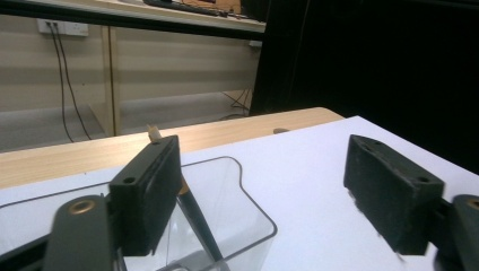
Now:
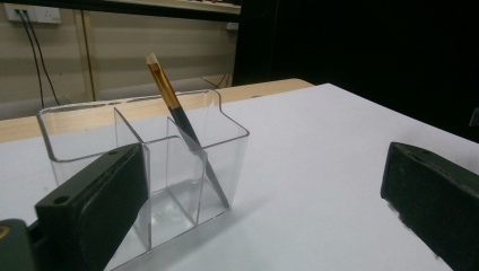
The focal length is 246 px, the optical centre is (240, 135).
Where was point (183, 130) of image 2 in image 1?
[190, 220]
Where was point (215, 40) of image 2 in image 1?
[237, 55]
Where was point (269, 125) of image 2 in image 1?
[293, 173]
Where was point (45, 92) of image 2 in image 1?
[67, 101]
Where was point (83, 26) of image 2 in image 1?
[108, 39]
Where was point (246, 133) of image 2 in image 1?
[273, 231]
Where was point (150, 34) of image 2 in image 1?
[173, 48]
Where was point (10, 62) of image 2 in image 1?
[37, 72]
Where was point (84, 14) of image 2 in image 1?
[110, 27]
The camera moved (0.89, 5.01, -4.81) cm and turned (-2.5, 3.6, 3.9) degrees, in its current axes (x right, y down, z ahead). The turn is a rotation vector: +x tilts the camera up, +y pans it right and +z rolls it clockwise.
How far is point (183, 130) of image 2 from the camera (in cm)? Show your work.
In image 1: (190, 220)
Lens distortion: small
Corrected for the turn = (190, 220) rotated by (2.5, -3.6, -3.9) degrees = (180, 213)
Shift in y = 213 − 130 = 83 px
Pixels from centre = 213 − 135 = 78 px
Depth = (focal length × move down − pixels from centre × move ahead) ÷ shift = (246 × 5.01 − 78 × (-4.81)) ÷ 83 = (1232.46 − (-375.18)) ÷ 83 = 1607.64 ÷ 83 = 19.4 cm
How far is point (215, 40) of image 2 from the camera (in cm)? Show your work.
In image 1: (237, 55)
Lens distortion: small
Corrected for the turn = (237, 55) rotated by (2.5, -3.6, -3.9) degrees = (215, 44)
Shift in y = 44 − 40 = 4 px, too small to triangulate
Estimated depth ≈ 181.6 cm
